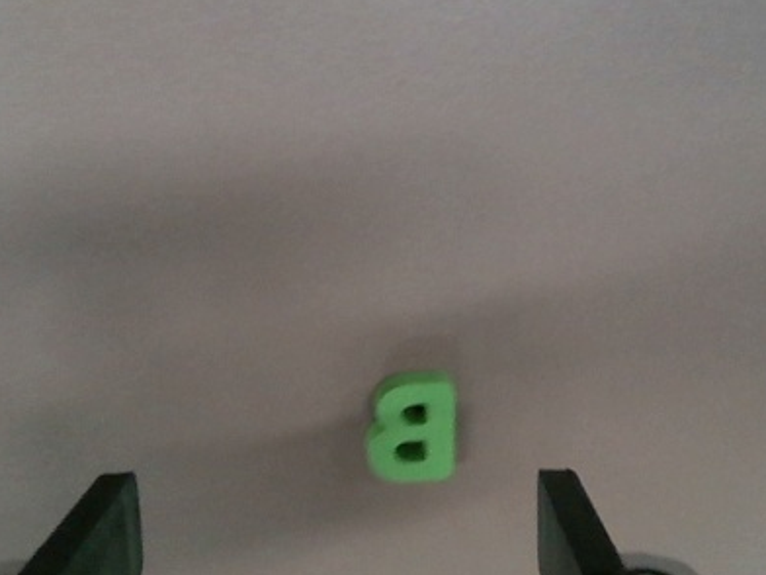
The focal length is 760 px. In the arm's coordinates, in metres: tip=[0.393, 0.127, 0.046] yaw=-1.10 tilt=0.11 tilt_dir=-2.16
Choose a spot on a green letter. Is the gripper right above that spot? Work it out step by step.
Green letter: at (413, 431)
Going straight down, the gripper lands at: (338, 381)
Offset right in the picture ~ 0.020 m
Offset up in the picture ~ -0.014 m
Picture right, in the arm's axes = (cos(yaw), sin(yaw)) = (cos(-1.10), sin(-1.10)) = (0.454, -0.891)
Picture up, in the arm's axes = (-sin(yaw), cos(yaw)) = (0.891, 0.454)
Move = offset right * picture right + offset up * picture up = 0.020 * (0.454, -0.891) + (-0.014) * (0.891, 0.454) = (-0.003, -0.024) m
Goal = tip + move = (0.393, 0.127) + (-0.003, -0.024) = (0.390, 0.103) m
Distance to move = sqrt((-0.003)**2 + (-0.024)**2) = 0.024 m
Lined up (within 0.02 m)? 0.024 >= 0.02, so no
